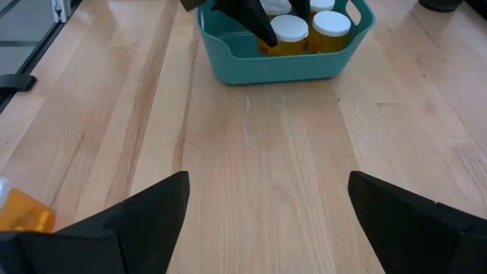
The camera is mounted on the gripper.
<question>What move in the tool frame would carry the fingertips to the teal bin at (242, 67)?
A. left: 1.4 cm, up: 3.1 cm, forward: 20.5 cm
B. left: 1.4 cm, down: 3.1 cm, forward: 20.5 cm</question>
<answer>A.</answer>
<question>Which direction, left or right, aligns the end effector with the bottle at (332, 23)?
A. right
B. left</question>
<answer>A.</answer>
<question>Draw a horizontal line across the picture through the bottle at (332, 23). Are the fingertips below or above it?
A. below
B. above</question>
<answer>A.</answer>
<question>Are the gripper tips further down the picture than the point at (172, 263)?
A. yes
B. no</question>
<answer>B.</answer>
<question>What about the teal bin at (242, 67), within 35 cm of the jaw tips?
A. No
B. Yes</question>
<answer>B.</answer>
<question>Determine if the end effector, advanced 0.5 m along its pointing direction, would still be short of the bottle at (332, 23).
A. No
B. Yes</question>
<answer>A.</answer>
